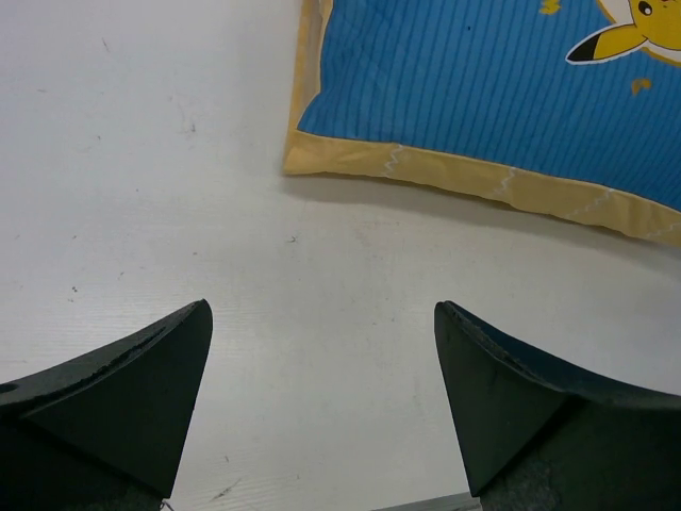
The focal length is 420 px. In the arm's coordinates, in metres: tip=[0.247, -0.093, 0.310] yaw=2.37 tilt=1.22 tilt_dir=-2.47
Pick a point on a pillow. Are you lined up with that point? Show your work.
Pillow: pixel (535, 105)
Spot straight below the gripper: (233, 364)
Offset right in the image ≈ 0.247 m
Offset up in the image ≈ 0.242 m
Image right, in the arm's axes = (cos(yaw), sin(yaw)) = (cos(2.37), sin(2.37)) = (-0.717, 0.697)
Image up, in the arm's axes = (-sin(yaw), cos(yaw)) = (-0.697, -0.717)
Move = offset right · image right + offset up · image up = 0.247 · (-0.717, 0.697) + 0.242 · (-0.697, -0.717) = (-0.346, -0.001) m
Target = tip + move = (0.247, -0.093) + (-0.346, -0.001) = (-0.099, -0.094) m
Distance to move = √((-0.346)² + (-0.001)²) = 0.346 m
Lined up (within 0.02 m)? 0.346 ≥ 0.02, so no
